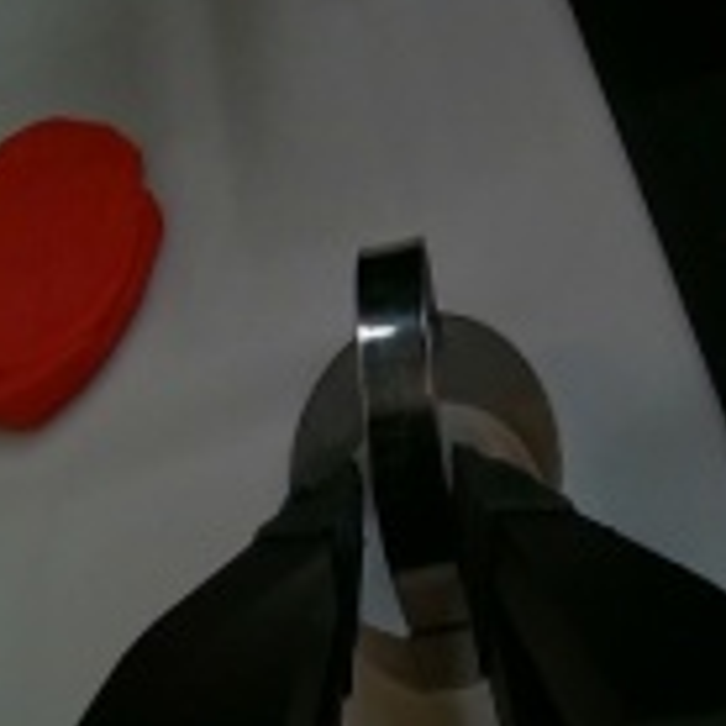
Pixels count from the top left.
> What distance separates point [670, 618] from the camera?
It's about 85mm away.
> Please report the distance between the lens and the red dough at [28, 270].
235mm.
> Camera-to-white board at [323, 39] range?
Close to 261mm.
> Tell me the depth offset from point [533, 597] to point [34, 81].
Roughly 184mm.
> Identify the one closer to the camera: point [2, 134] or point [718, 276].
Point [718, 276], I think.
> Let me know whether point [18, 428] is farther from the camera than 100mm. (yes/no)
yes
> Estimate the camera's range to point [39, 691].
Point [39, 691] sits about 193mm away.
